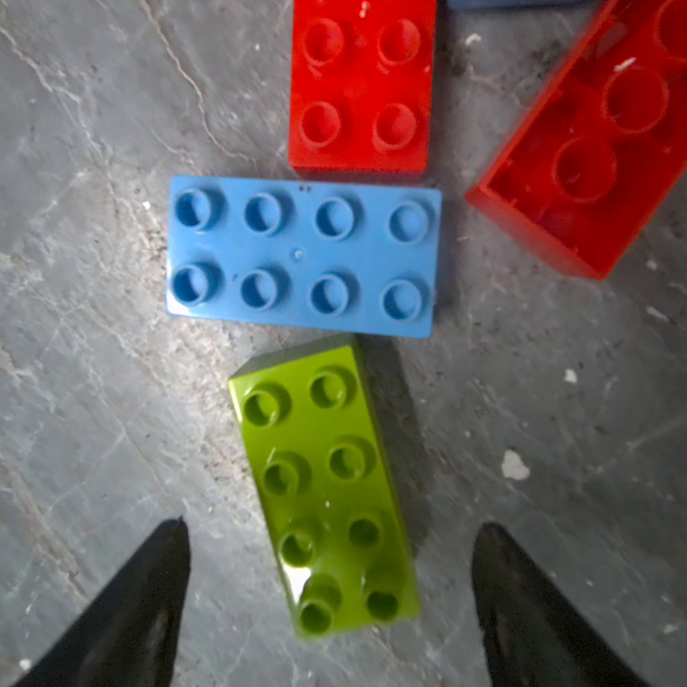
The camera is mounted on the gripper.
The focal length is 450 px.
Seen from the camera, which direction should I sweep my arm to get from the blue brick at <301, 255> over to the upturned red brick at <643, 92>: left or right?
Right.
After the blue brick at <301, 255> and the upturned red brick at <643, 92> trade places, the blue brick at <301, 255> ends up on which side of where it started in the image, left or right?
Right.
